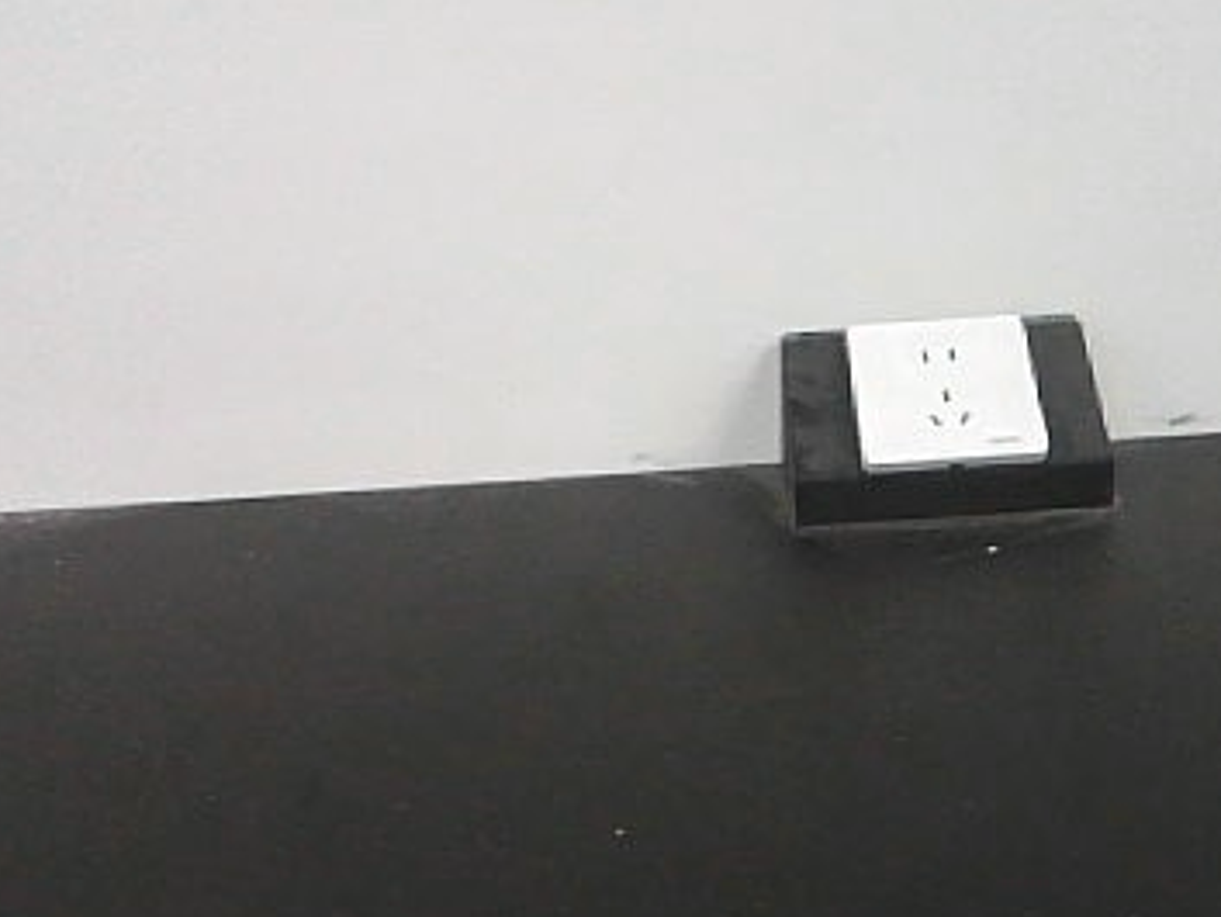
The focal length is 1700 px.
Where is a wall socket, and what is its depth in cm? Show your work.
Pixel: (946, 385)
Edges: (855, 399), (1034, 386)
Span in the image = sqrt((1034 - 855)^2 + (399 - 386)^2) = 179 px
Actual span ≈ 8.4 cm
Distance from the camera = focal length * actual span / span in the image = 1700 * 8.4 / 179 = 79.8 cm
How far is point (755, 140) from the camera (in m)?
0.800
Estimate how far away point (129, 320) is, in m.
0.832
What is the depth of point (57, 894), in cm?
54.8
